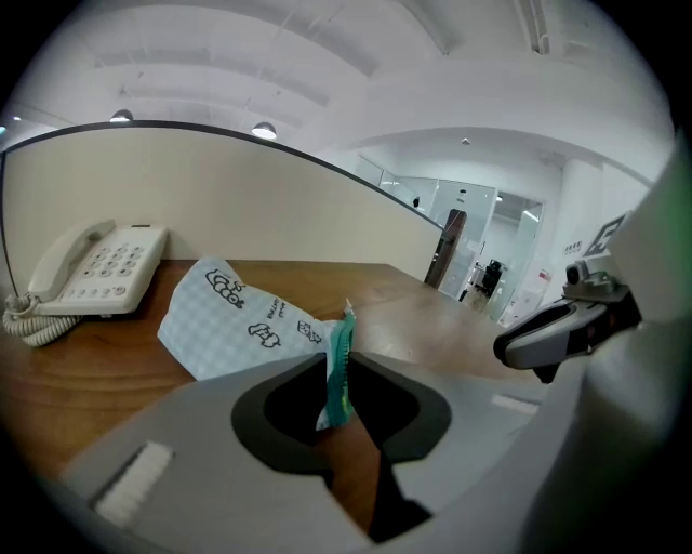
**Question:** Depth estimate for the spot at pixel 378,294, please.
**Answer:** 0.361 m.

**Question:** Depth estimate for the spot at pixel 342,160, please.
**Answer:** 3.321 m.

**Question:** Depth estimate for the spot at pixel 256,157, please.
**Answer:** 0.267 m.

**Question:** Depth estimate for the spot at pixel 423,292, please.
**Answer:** 0.460 m.

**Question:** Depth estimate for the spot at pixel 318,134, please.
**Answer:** 3.123 m.

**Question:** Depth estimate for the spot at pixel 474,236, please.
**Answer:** 2.854 m.

